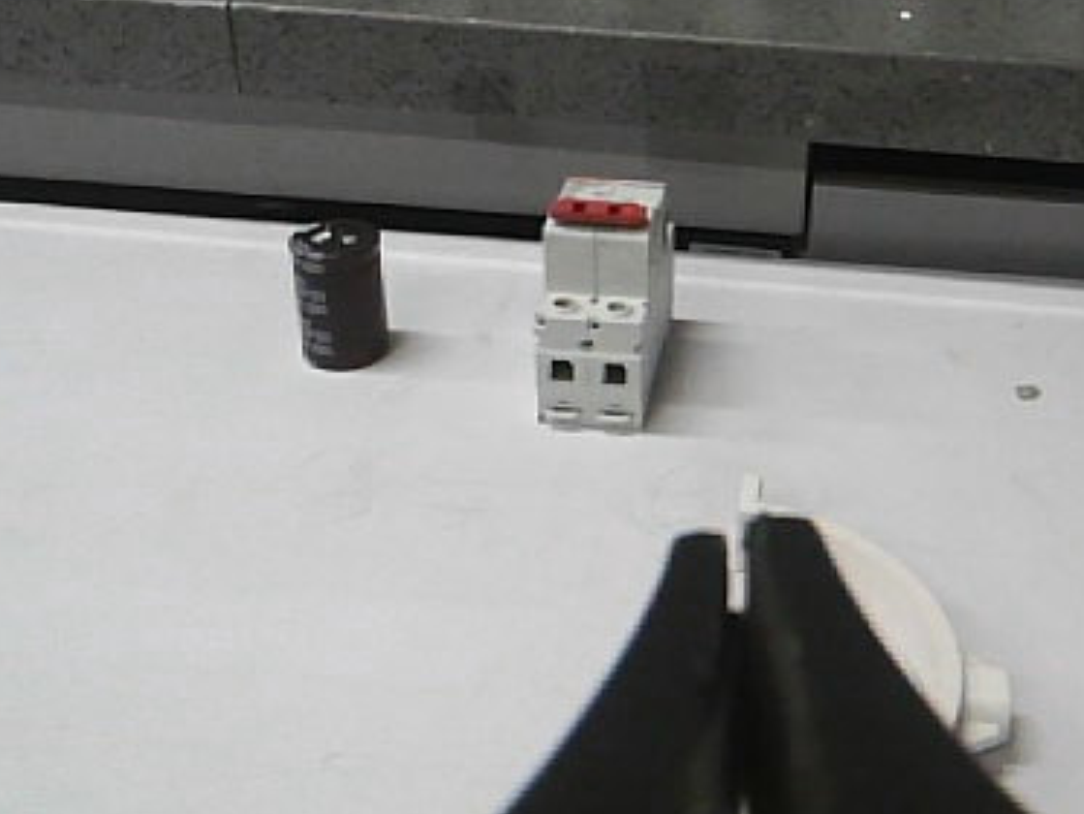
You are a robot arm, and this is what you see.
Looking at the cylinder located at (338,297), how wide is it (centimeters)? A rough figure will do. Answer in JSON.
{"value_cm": 3}
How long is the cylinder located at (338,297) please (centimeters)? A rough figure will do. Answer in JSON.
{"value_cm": 5}
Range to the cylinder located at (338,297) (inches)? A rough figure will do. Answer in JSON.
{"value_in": 20}
